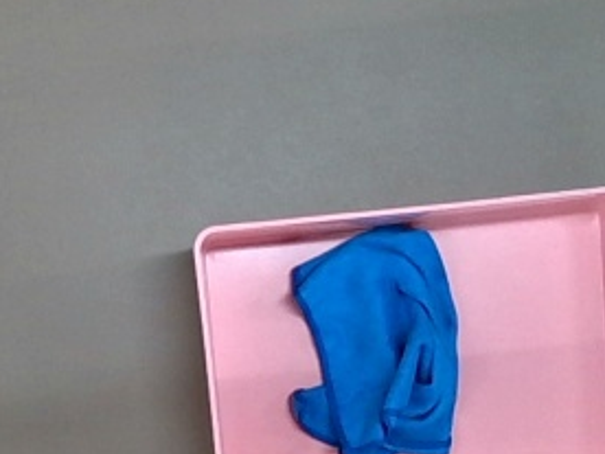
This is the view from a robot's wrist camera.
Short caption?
Crumpled fabric in a tray

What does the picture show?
A crumpled blue cloth lies in a pink tray on a plain grey surface.

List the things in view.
Blue cloth, pink tray, grey surface

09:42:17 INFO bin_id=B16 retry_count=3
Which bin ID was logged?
The logged bin ID is B16.

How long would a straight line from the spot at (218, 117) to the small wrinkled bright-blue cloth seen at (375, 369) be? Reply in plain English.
Just about 8.7 inches.

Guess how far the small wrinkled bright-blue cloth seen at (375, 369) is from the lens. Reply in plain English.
24.9 inches, roughly.

